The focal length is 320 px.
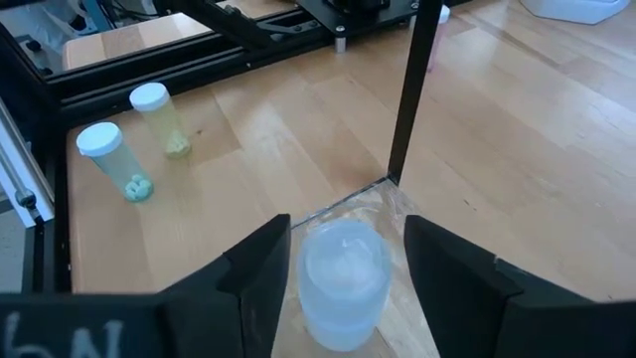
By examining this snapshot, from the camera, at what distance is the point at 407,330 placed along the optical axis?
0.185 metres

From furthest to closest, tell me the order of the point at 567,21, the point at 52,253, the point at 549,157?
the point at 567,21
the point at 549,157
the point at 52,253

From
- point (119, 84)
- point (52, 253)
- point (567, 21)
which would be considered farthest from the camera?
point (567, 21)

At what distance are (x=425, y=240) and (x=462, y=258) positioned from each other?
0.58 inches

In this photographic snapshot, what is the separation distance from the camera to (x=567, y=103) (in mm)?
306

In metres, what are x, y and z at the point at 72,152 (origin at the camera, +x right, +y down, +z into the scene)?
(-0.226, -0.024, 0.295)

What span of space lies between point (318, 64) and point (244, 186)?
0.184m

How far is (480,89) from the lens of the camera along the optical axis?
12.84 inches

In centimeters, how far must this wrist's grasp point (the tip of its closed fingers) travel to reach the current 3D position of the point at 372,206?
13.7

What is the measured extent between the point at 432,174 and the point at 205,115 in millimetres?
220

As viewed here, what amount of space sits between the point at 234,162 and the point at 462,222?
0.615 ft

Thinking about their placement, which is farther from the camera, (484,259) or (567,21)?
(567,21)

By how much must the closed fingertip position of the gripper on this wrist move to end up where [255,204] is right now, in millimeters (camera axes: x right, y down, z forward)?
(-57, 1, 140)

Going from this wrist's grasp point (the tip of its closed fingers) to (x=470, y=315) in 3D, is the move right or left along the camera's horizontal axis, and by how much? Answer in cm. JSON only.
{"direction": "right", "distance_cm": 2.3}

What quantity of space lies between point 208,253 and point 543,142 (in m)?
0.288

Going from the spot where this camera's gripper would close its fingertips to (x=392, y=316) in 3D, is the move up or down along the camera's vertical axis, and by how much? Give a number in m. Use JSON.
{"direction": "down", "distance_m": 0.063}

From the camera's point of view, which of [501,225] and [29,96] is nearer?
[501,225]

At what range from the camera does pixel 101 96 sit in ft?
1.022

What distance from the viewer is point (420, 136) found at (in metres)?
0.287

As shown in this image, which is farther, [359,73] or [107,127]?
[359,73]

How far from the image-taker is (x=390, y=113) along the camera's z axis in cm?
30.8

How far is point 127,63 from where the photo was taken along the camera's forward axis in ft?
1.092

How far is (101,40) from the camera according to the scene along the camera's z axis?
411mm

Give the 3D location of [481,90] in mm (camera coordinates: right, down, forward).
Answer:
(167, -89, 325)

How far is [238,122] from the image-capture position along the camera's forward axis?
0.310m

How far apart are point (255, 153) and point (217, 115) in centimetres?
6.9

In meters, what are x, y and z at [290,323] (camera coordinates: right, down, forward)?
(-0.016, 0.086, 0.192)
